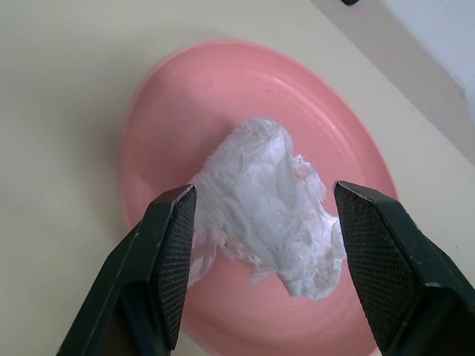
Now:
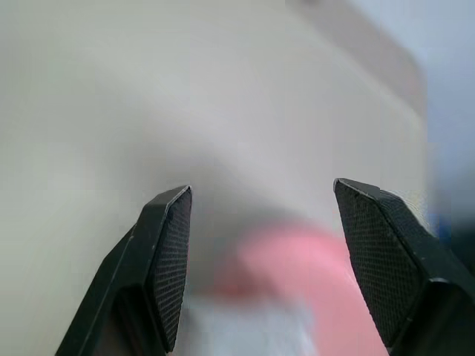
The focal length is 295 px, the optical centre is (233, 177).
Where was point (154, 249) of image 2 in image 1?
on the gripper
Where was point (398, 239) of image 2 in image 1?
on the gripper
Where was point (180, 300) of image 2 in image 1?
on the gripper
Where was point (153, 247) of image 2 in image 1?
on the gripper
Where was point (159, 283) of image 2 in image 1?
on the gripper
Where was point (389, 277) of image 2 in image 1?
on the gripper
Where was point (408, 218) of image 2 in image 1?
on the gripper
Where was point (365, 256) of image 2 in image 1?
on the gripper
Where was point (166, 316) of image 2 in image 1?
on the gripper
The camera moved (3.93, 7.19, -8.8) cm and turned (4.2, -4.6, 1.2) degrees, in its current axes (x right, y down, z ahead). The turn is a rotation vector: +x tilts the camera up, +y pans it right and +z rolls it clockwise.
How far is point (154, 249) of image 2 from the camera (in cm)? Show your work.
In image 1: it moves with the camera, so can't triangulate
Depth by eye ~ 6.5 cm
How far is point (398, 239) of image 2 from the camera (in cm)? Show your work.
In image 1: it moves with the camera, so can't triangulate
Depth by eye ~ 6.4 cm
